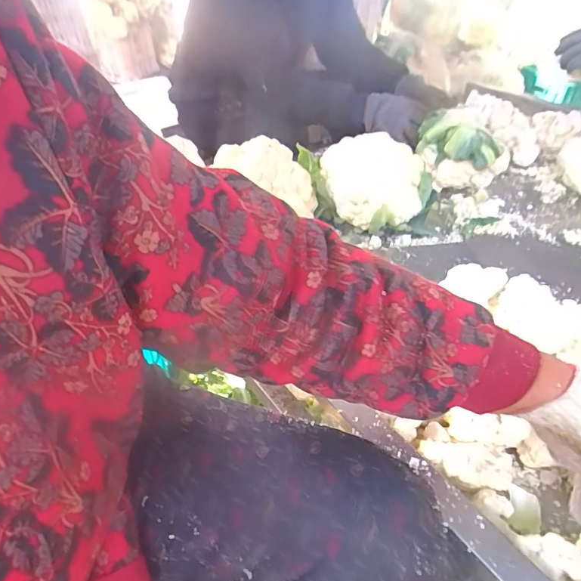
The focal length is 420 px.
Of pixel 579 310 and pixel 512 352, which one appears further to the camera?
pixel 579 310

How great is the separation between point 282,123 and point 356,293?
3.551 feet

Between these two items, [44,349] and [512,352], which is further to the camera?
[512,352]

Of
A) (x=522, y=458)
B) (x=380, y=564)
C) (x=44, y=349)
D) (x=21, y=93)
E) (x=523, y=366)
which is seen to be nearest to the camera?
(x=21, y=93)

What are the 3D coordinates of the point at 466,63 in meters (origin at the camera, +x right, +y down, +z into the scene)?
(0.908, -1.165, 2.333)

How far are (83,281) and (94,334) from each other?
28 millimetres

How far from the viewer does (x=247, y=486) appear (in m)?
0.32

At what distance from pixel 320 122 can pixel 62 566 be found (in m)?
1.18

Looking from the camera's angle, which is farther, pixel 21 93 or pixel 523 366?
pixel 523 366

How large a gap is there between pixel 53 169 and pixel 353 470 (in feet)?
0.91

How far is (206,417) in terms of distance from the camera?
369mm

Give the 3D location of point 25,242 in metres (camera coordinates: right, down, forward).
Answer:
(-0.094, -0.017, 0.146)

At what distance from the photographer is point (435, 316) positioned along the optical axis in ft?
1.02

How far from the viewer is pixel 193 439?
34.5 cm

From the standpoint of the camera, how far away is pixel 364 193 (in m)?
0.77

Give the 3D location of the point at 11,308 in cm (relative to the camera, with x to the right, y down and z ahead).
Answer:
(-10.4, 0.7, 15.2)

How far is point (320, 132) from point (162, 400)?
100.6 cm

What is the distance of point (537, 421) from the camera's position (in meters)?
0.34

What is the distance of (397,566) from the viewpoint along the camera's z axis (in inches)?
11.09

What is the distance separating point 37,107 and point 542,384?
0.35 metres

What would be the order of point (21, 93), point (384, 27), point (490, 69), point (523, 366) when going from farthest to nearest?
point (490, 69), point (384, 27), point (523, 366), point (21, 93)

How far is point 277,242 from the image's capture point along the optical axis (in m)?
0.26

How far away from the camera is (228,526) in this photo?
31.0cm
